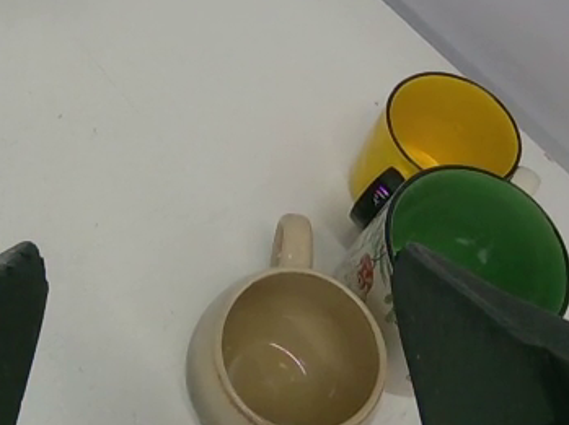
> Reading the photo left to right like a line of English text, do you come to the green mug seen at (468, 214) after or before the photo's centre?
After.
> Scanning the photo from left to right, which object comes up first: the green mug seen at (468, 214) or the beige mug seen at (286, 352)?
The beige mug.
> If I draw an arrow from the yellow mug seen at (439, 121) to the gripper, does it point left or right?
Left.
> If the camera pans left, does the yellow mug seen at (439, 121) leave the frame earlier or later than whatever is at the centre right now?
Earlier.
